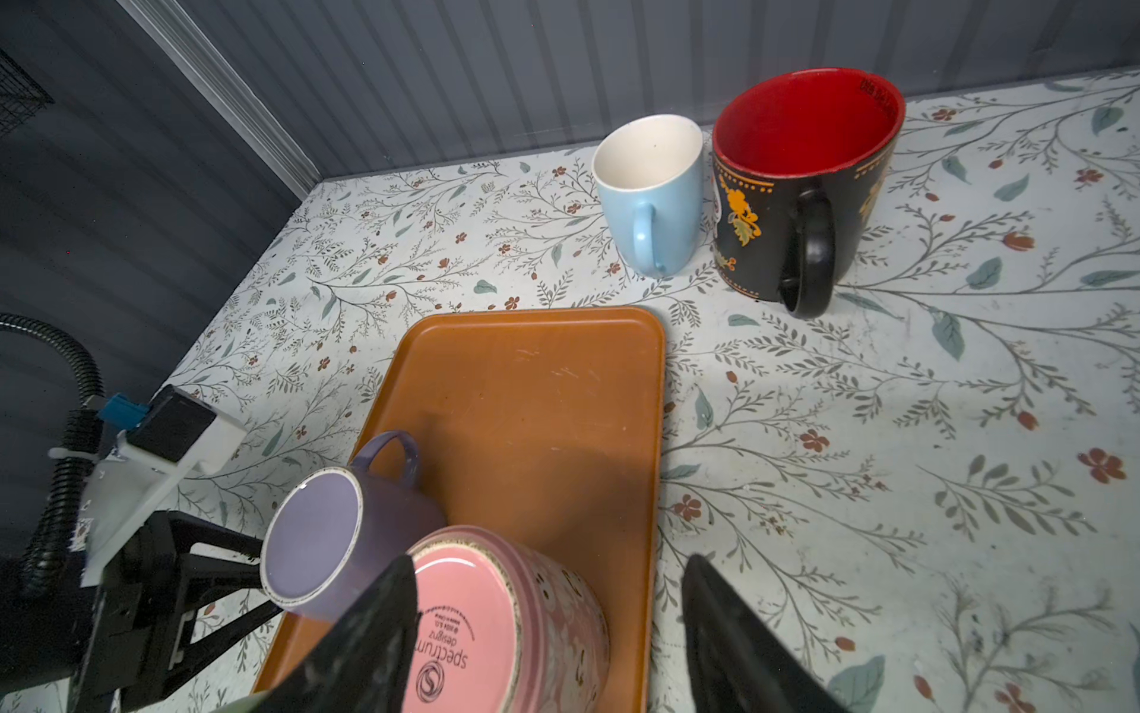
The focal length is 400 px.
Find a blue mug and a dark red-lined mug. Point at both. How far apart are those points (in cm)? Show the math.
Blue mug: pixel (647, 159), depth ≈ 34.0 cm
Dark red-lined mug: pixel (805, 135), depth ≈ 29.9 cm
Offset in the image plane ≈ 10.9 cm
Depth offset = 34.0 − 29.9 = 4.1 cm
Distance = √(offset in the image plane² + depth offset²) = √(10.9² + 4.1²) = 11.6 cm
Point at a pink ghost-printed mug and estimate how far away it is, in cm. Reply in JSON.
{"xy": [512, 642], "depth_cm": 14.9}
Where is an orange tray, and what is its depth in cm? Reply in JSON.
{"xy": [524, 397], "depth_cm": 34.3}
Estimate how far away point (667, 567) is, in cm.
24.9
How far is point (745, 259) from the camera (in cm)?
29.6
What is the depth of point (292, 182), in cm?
76.0
